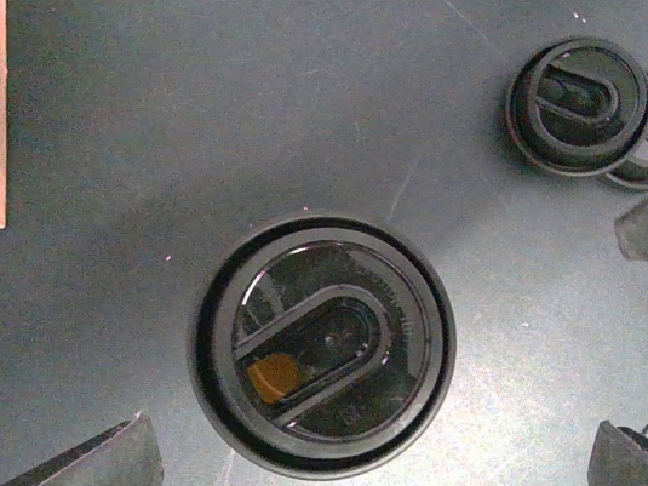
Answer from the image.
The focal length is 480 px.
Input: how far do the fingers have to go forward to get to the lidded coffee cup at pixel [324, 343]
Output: Still 5.4 cm.
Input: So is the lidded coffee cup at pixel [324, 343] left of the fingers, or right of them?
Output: For the lidded coffee cup at pixel [324, 343], it's left.
